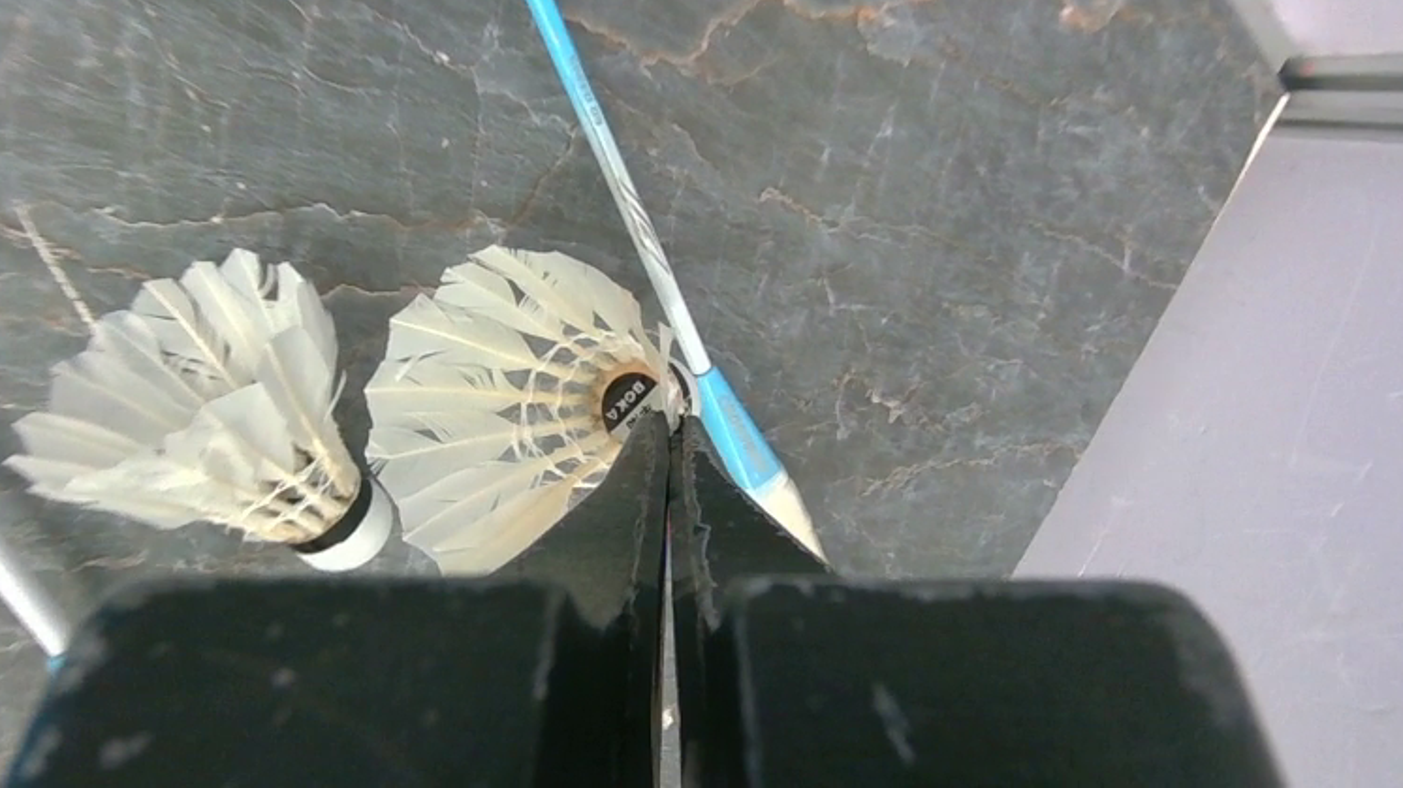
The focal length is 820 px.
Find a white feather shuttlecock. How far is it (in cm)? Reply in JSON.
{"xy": [252, 467], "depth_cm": 17.7}
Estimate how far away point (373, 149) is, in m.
0.21
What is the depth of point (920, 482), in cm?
34.2
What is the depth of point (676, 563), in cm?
8.4
